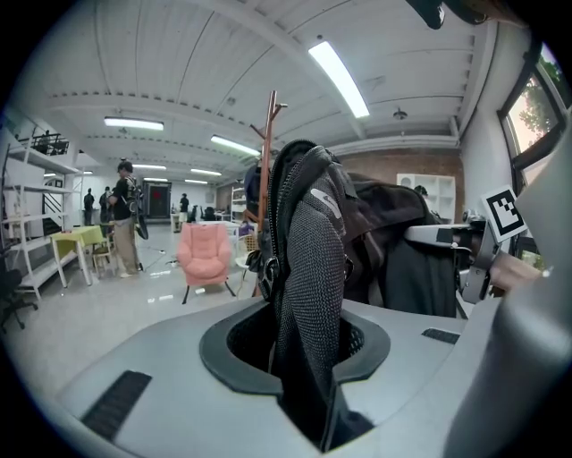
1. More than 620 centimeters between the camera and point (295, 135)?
No.
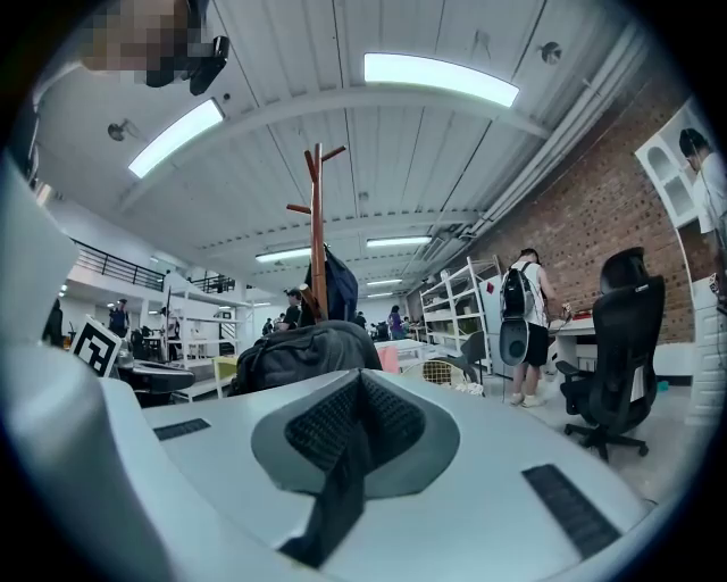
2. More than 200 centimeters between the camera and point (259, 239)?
Yes.
